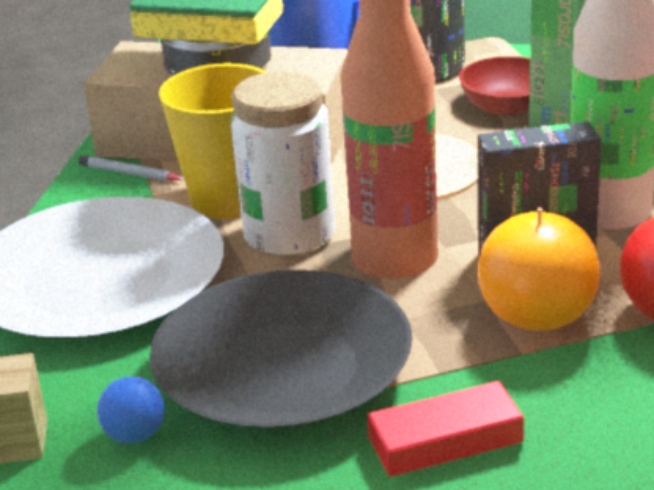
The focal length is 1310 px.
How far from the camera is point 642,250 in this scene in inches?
31.12

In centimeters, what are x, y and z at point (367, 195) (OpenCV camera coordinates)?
(2.6, -3.2, 85.3)

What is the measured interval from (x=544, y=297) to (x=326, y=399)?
0.143 metres

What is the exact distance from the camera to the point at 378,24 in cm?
80.0

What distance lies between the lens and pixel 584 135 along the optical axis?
0.840 metres

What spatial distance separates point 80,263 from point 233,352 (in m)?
0.160

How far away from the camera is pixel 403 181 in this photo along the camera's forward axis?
84.2 cm

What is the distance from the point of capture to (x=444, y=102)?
1105 millimetres

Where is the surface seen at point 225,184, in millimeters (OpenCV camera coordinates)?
(-73, -43, 942)

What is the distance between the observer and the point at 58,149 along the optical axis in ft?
7.935

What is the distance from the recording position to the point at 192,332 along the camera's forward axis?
0.819 meters

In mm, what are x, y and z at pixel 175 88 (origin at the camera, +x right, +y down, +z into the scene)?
(-110, -114, 957)

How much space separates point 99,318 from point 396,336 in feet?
0.647

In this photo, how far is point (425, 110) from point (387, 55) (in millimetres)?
46

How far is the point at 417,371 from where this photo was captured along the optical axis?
0.794m

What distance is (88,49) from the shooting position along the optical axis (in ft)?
9.227
